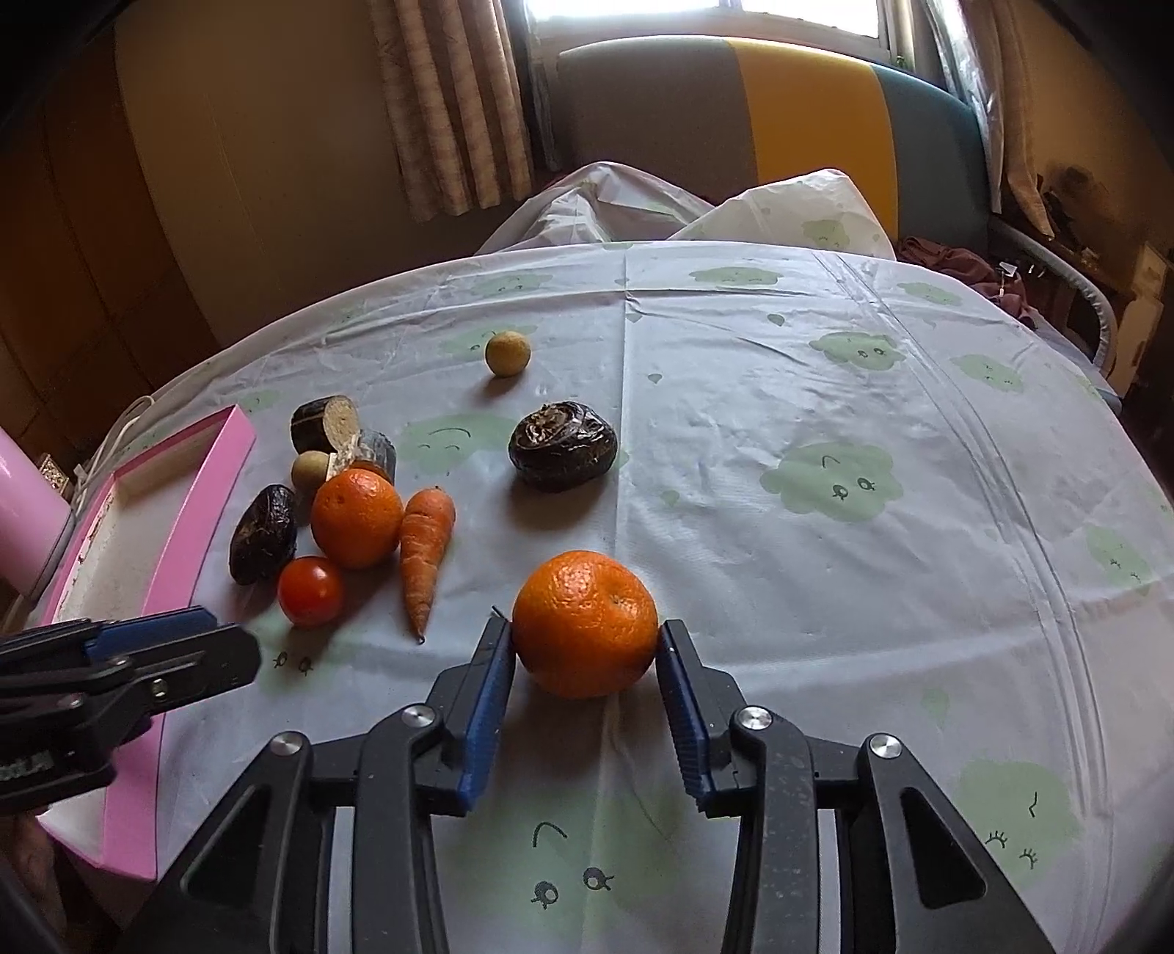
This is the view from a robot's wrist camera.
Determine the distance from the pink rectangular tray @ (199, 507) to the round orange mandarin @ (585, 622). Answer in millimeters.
236mm.
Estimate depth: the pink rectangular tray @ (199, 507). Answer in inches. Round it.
7in.
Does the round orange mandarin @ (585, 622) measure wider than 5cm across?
No.
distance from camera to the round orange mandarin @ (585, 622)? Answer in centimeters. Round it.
11cm.
